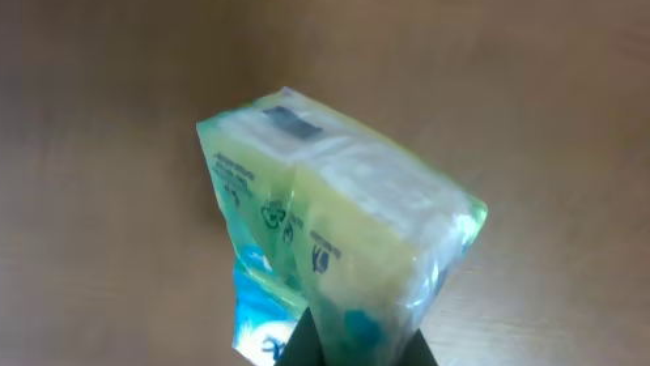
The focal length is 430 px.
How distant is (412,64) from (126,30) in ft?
0.307

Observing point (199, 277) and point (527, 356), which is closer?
point (199, 277)

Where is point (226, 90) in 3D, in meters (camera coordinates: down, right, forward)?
(-0.030, -0.032, 0.141)

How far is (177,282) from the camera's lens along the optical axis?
152mm

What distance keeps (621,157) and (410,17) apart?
104 mm

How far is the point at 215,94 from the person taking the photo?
0.463ft

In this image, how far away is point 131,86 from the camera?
0.453ft

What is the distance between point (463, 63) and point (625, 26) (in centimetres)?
6.8

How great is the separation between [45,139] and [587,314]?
21.6 centimetres

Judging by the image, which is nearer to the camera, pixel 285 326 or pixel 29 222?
pixel 285 326

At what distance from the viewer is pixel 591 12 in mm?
150

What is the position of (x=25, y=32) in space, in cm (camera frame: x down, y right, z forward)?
(-4.6, -9.0, 13.2)

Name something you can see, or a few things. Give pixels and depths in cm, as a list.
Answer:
- green packet (330, 222): 7.0 cm

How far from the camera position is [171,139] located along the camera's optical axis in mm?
143

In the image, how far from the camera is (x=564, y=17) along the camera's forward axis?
150 mm

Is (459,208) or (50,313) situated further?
(50,313)

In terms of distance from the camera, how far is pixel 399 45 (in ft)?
0.475

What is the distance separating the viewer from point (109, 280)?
149mm
